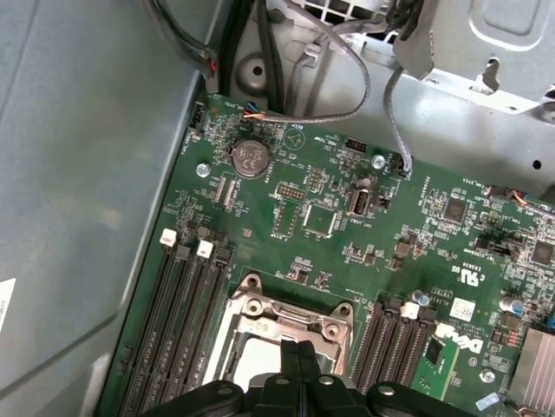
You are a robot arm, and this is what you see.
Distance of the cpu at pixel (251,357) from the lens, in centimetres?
about 18.9 centimetres
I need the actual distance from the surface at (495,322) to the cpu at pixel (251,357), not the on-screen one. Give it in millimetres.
about 145 millimetres
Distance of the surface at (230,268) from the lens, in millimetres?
about 198 millimetres
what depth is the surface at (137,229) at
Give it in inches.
about 7.1 inches
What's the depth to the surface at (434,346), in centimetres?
about 18.7 centimetres
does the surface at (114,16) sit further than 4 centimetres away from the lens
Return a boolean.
true
